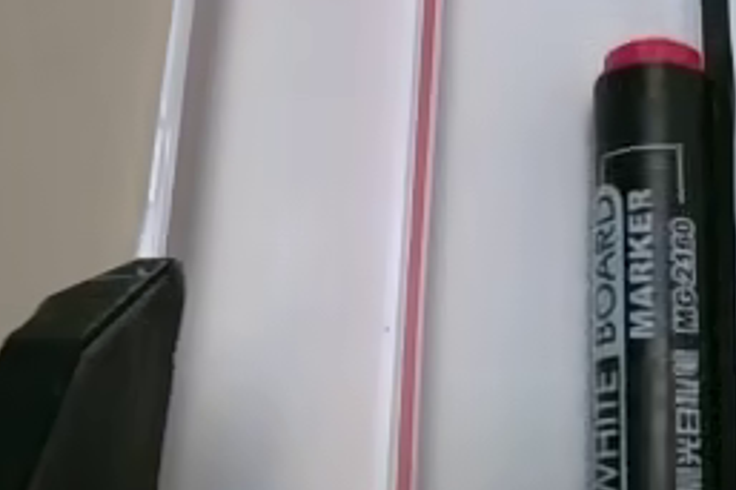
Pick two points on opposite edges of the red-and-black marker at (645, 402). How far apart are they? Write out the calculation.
Physical size ≈ 1.9 cm
Opposite edges: (590, 404), (716, 401)
Size in pixels = √((716 - 590)² + (404 - 401)²) = 126 px
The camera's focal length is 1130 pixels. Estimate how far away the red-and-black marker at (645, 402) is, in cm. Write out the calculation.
Distance from the camera = focal length · physical size / size in pixels = 1130 · 1.9 / 126 = 17.0 cm
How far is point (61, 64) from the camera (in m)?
0.17
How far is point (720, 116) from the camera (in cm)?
18.6
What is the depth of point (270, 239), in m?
0.17
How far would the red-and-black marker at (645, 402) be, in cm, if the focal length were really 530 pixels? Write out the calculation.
Distance from the camera = focal length · physical size / size in pixels = 530 · 1.9 / 126 = 8.0 cm
